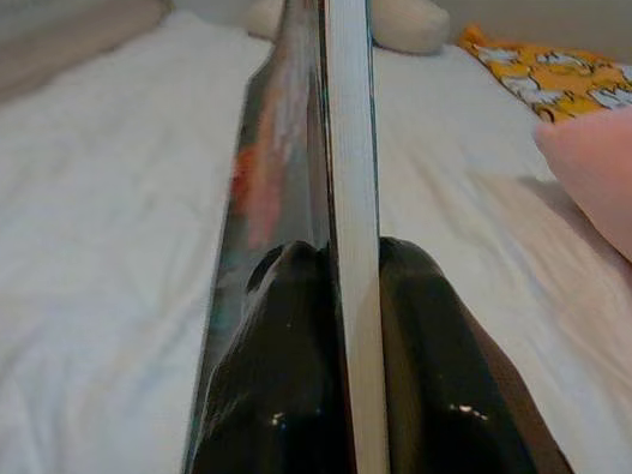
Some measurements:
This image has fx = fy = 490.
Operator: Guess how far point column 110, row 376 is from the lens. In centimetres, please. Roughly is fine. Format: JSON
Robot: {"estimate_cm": 31}
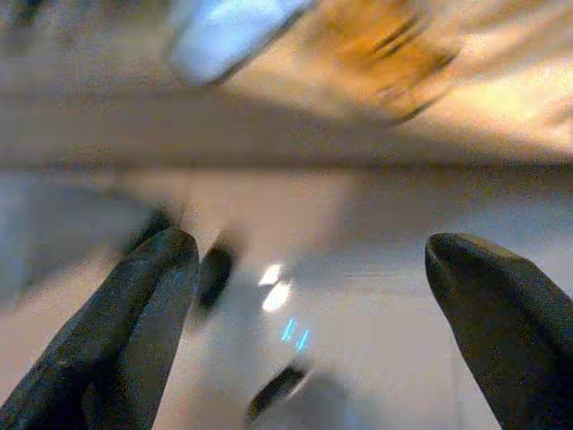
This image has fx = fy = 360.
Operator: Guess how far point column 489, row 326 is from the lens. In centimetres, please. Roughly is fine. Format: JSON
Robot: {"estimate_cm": 8}
